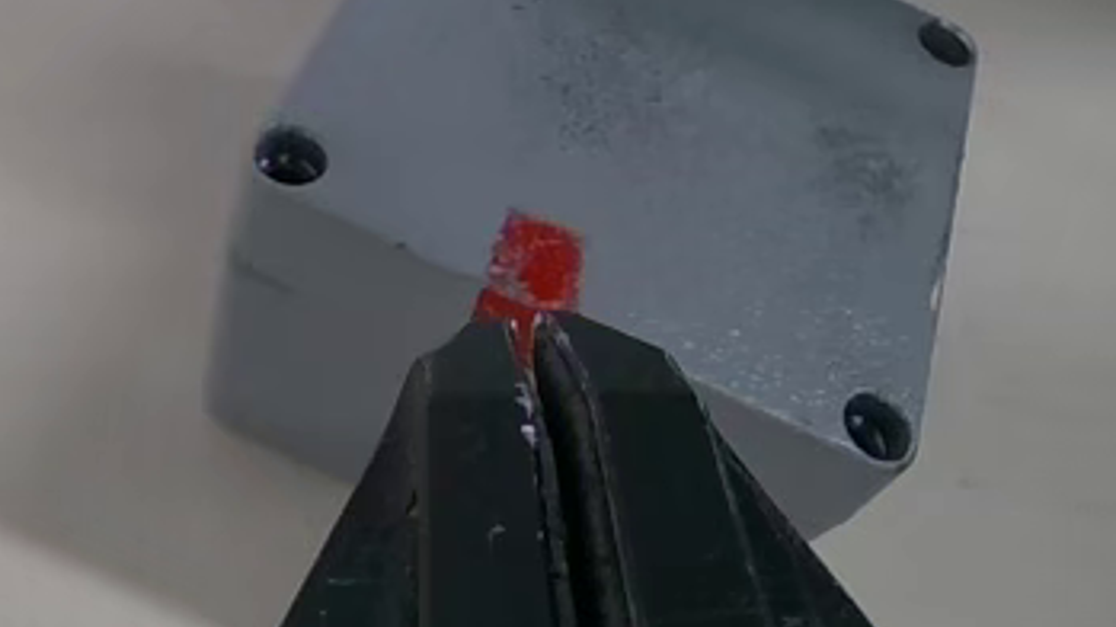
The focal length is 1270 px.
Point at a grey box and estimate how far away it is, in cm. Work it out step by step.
Location: (567, 49)
Opposite edges: (267, 129), (949, 236)
Size in pixels = √((949 - 267)² + (236 - 129)²) = 690 px
Real size ≈ 7.8 cm
Distance = focal length · real size / size in pixels = 1270 · 7.8 / 690 = 14.4 cm
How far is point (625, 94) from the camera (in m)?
0.143
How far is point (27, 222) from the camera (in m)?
0.173
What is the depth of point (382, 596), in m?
0.066
